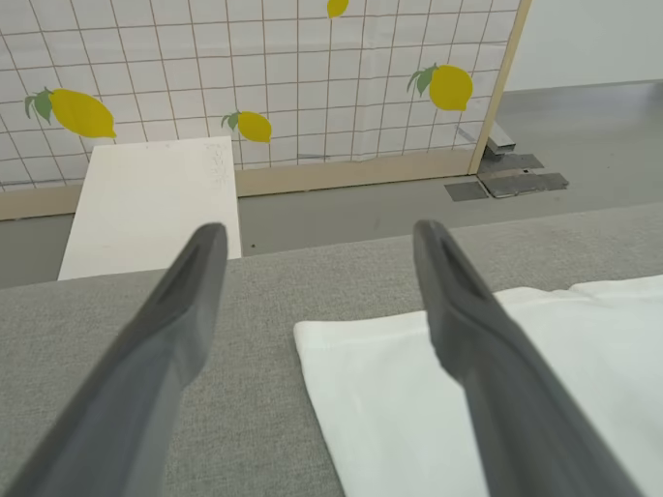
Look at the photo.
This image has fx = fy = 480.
1. Of pixel <461, 79> and pixel <557, 71>, is the latter farther from the camera?
A) No
B) Yes
B)
2. Which is the more faraway one, pixel <659, 27> or pixel <132, 57>?
A) pixel <659, 27>
B) pixel <132, 57>
A)
3. Work out how far pixel <251, 473> is from the camera's viewpoint.
A) 9.4 cm
B) 14.5 cm
C) 6.1 cm
D) 22.3 cm
D)
4. Range to pixel <226, 338>?
A) 27.0 cm
B) 47.1 cm
A)
